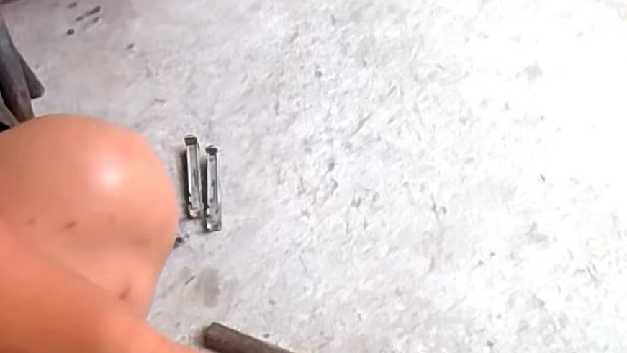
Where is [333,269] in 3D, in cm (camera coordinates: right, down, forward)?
(3.1, 14.3, 87.8)

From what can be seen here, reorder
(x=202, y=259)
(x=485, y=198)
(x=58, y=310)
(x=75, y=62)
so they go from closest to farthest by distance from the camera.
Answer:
(x=58, y=310)
(x=202, y=259)
(x=485, y=198)
(x=75, y=62)

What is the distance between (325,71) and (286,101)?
10.8 cm

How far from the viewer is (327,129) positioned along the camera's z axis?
3.321 feet

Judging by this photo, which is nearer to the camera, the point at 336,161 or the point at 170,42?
the point at 336,161

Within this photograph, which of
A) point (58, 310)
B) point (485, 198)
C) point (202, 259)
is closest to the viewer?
point (58, 310)

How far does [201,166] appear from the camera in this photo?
0.93 meters

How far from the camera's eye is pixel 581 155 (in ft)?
3.39

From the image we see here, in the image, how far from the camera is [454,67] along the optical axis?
3.667 feet

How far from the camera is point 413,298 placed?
0.86m

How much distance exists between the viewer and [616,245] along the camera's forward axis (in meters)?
0.94

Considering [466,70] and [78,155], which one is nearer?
[78,155]

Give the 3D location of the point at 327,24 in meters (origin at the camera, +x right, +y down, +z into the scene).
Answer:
(0.027, -0.305, 1.157)

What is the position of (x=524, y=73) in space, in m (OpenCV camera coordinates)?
(0.411, -0.200, 1.126)

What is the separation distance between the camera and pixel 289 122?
1.01 metres

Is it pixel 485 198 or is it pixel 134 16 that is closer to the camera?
pixel 485 198

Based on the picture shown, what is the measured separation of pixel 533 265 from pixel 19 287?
0.80 meters

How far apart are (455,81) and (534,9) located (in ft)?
0.95

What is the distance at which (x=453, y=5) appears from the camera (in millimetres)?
1222

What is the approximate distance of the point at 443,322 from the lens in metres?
0.84

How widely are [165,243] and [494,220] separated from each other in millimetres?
653

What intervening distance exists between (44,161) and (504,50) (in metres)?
1.00

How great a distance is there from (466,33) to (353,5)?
239 mm
